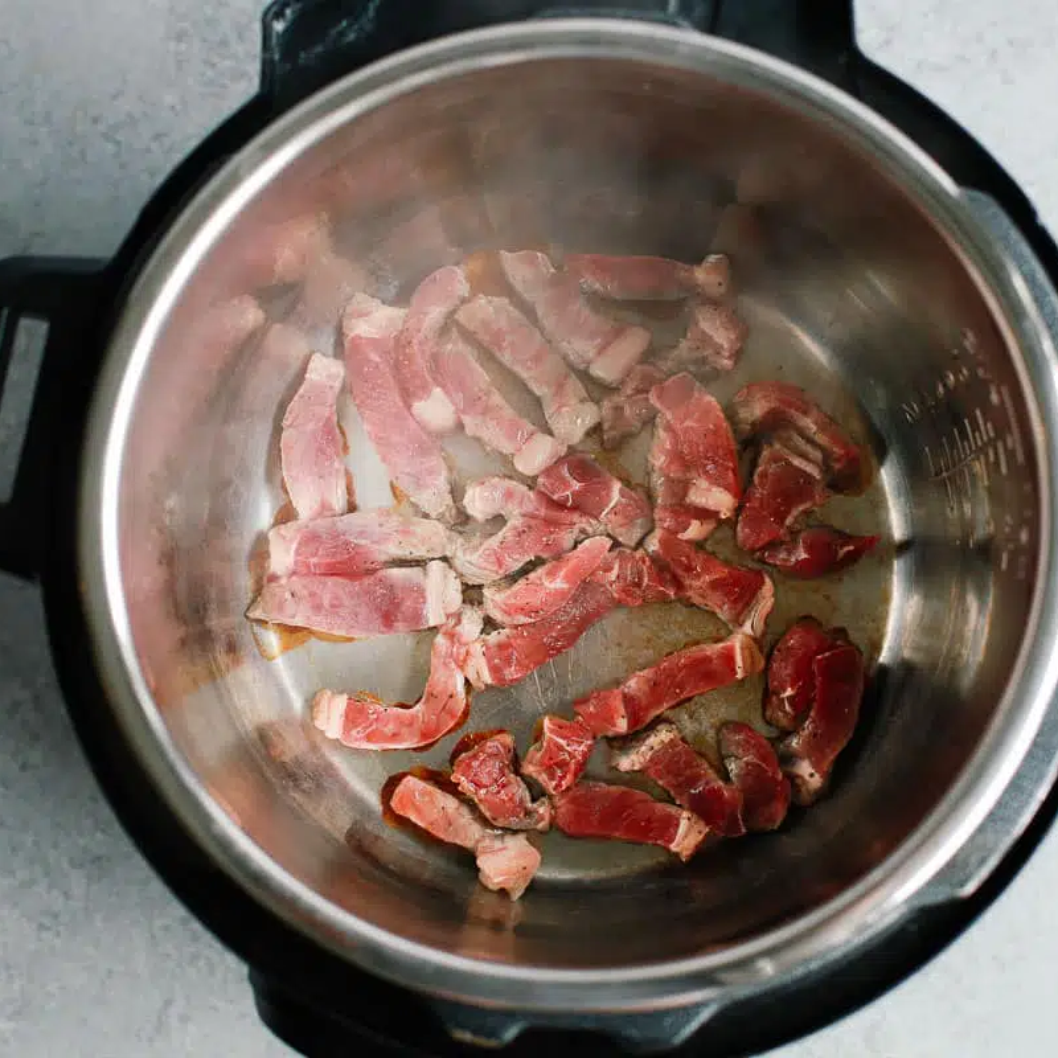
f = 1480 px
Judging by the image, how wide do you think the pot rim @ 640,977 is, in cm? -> I'd say 22 cm.
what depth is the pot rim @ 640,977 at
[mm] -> Its depth is about 329 mm.
